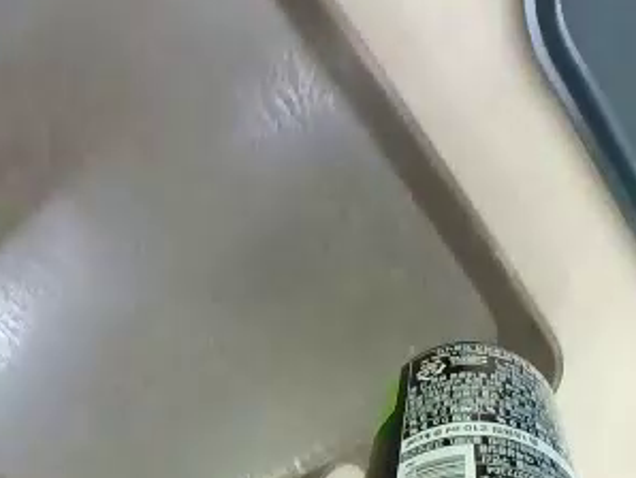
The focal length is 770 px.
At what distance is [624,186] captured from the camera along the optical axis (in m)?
0.278

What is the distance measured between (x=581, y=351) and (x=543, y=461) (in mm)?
179

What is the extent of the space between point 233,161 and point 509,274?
0.370ft

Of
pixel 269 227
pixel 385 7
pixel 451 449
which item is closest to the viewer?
pixel 451 449

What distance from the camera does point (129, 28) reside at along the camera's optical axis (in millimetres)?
280

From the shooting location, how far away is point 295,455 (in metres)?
0.327

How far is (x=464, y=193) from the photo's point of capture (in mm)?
285

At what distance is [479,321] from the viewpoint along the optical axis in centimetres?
30.2

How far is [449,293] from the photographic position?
0.300m

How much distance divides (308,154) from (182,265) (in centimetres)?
6.7

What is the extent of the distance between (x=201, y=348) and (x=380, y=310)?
76mm

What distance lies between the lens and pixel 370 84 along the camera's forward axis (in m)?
0.280

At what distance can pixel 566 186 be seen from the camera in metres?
0.286

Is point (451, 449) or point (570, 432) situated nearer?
point (451, 449)

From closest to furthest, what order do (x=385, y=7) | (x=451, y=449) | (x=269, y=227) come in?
(x=451, y=449) → (x=385, y=7) → (x=269, y=227)

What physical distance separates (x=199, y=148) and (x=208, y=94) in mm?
21

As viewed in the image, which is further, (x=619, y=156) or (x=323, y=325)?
(x=323, y=325)

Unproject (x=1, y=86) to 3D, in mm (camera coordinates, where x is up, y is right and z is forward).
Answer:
(63, -127, 289)

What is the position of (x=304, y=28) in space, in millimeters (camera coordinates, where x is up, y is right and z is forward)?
(76, -6, 276)

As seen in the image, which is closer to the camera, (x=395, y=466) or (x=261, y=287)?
(x=395, y=466)

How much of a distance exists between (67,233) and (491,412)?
0.209 m

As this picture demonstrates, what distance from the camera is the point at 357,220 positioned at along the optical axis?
0.295m

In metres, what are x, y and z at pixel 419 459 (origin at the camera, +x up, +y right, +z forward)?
(-0.042, 0.019, 0.142)
